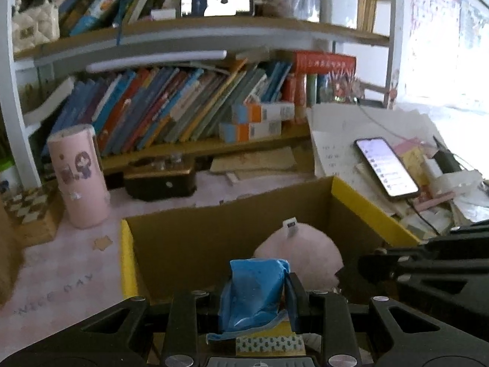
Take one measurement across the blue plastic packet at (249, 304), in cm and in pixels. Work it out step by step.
True span ~ 3.9 cm
Opposite edges: (245, 331), (257, 258)
Span in pixels = sqrt((257 - 245)**2 + (331 - 258)**2) = 74 px
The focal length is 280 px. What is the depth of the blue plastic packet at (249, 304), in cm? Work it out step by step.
Depth = focal length * true span / span in pixels = 280 * 3.9 / 74 = 14.8 cm
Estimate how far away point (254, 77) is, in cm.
63.2
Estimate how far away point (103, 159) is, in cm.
56.9
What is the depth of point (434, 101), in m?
1.21
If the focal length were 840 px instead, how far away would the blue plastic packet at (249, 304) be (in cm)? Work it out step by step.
Depth = focal length * true span / span in pixels = 840 * 3.9 / 74 = 44.3 cm
